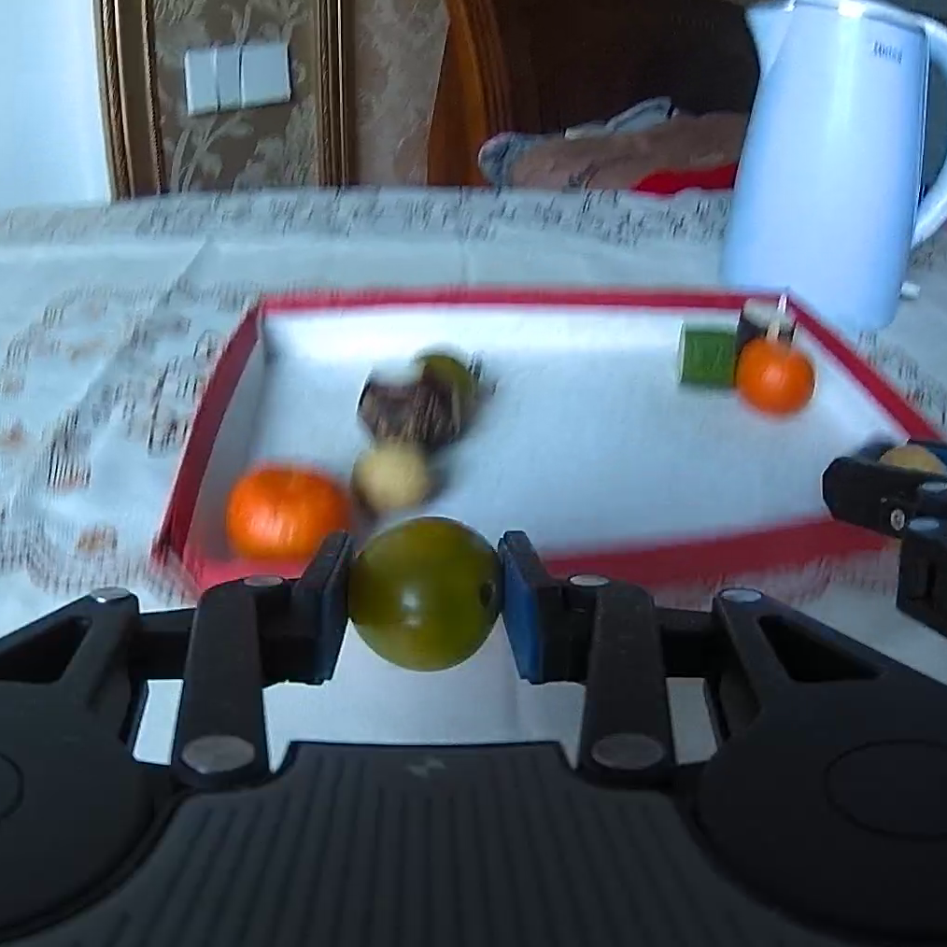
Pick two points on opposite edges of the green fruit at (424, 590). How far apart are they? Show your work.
Physical size: about 3.2 cm
Endpoints: (424, 517), (424, 670)
Apparent size = 670 - 517 = 153 px
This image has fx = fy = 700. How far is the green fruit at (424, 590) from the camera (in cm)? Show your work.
Distance = focal length * physical size / apparent size = 700 * 3.2 / 153 = 14.6 cm
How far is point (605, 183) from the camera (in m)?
1.106
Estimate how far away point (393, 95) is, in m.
1.251
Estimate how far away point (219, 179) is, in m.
1.023
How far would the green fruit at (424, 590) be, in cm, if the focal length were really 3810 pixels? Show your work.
Distance = focal length * physical size / apparent size = 3810 * 3.2 / 153 = 79.7 cm
